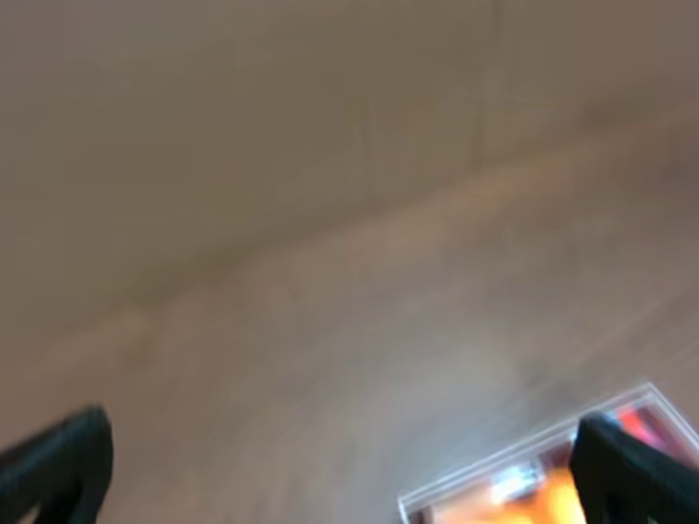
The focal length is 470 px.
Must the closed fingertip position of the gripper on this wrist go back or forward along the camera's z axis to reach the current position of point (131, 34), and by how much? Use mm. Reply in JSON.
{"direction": "forward", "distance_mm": 234}

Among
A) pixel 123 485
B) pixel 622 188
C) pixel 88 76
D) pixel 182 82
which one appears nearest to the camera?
pixel 88 76

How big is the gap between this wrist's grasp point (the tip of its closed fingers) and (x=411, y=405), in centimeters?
34.1

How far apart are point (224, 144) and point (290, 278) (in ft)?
0.53

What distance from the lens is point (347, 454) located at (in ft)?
1.32

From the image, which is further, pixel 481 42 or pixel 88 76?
pixel 481 42

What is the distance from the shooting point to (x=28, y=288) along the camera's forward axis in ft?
1.48

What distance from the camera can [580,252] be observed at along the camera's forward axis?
48.8 cm

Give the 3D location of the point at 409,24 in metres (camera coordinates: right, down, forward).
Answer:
(0.052, -0.206, 0.409)

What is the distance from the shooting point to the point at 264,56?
1.242 feet

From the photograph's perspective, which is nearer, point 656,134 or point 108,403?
point 108,403

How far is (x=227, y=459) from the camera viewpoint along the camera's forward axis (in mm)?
411

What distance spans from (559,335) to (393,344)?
0.505 ft

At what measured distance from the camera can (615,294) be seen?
17.95 inches

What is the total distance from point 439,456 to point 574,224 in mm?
287

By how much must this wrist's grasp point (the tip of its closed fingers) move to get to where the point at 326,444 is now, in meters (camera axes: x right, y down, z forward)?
(-0.018, 0.125, 0.314)

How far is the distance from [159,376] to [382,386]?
0.724ft

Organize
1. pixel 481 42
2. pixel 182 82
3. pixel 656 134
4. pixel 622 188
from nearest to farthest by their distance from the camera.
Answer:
1. pixel 182 82
2. pixel 481 42
3. pixel 622 188
4. pixel 656 134

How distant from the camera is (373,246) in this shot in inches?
20.76

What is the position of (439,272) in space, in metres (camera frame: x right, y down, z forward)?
(0.093, 0.011, 0.496)

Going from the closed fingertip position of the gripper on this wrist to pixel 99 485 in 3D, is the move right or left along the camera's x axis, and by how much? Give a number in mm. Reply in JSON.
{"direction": "left", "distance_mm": 46}

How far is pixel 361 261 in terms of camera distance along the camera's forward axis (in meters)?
0.52

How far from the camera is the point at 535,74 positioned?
50.6 cm

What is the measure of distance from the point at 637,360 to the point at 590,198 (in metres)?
0.19

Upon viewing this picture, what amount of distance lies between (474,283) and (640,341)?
0.16 m

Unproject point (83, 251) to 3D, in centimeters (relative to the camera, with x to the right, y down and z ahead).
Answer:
(-25.2, -1.0, 44.4)

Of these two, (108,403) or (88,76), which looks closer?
(88,76)
